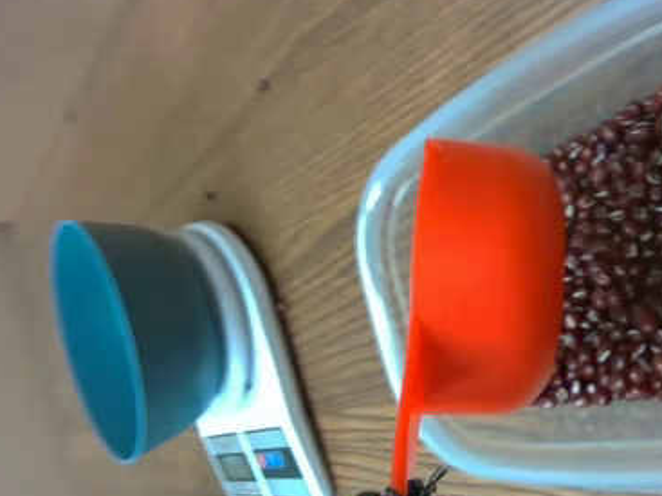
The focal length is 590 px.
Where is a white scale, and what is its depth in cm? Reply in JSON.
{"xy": [257, 433], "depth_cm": 42.3}
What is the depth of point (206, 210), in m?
0.460
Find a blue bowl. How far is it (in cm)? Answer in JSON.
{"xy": [137, 314], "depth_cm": 33.4}
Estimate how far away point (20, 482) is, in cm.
99.5
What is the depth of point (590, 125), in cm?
18.6
